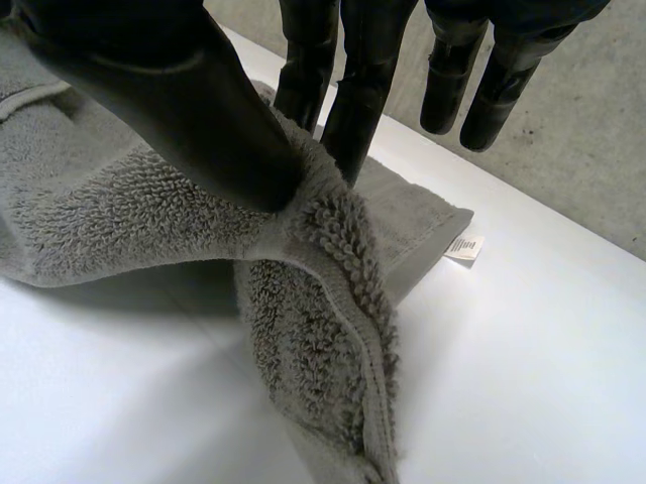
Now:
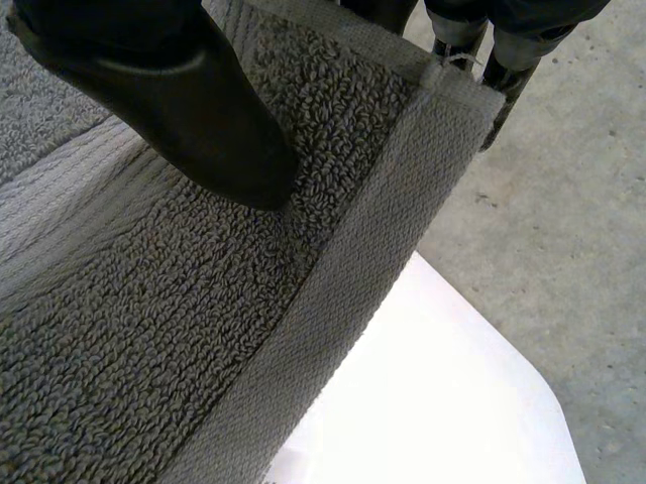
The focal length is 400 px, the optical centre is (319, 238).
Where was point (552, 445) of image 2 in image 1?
out of view
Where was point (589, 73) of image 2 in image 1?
out of view
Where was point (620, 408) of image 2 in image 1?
out of view
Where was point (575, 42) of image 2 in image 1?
out of view
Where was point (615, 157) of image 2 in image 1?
out of view
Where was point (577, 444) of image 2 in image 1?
out of view
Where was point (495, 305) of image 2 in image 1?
out of view
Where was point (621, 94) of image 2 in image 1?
out of view
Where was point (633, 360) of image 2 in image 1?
out of view
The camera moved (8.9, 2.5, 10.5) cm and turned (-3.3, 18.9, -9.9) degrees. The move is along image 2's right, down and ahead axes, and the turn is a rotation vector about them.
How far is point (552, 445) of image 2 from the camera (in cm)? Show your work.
In image 1: out of view, so can't triangulate
Depth by eye ≈ 39.1 cm
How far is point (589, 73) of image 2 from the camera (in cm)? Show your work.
In image 1: out of view, so can't triangulate
Depth by eye ≈ 42.0 cm
